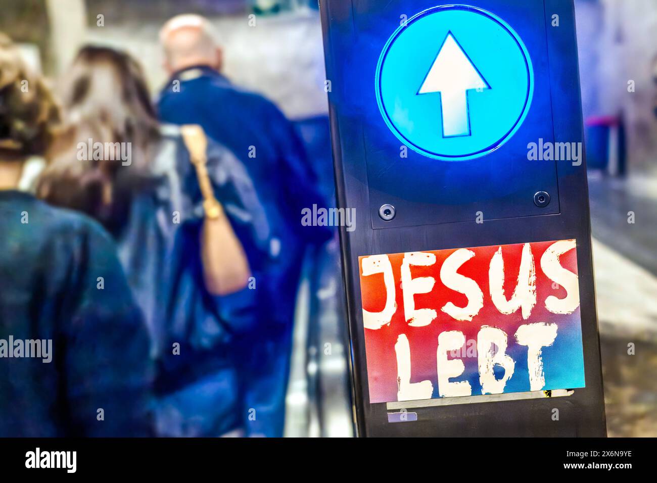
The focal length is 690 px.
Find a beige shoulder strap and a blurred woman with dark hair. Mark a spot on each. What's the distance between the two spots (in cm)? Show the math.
Beige shoulder strap: pixel (199, 165), depth ≈ 181.3 cm
Blurred woman with dark hair: pixel (161, 228), depth ≈ 181.0 cm
Difference in the image plane ≈ 19.2 cm
Depth difference = 181.3 − 181.0 = 0.3 cm
Distance = √(difference in the image plane² + depth difference²) = √(19.2² + 0.3²) = 19.2 cm
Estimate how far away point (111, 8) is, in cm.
178.5
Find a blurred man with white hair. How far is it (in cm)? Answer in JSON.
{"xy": [273, 192], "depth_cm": 180.2}
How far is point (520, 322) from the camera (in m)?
1.344
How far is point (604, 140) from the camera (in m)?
1.671
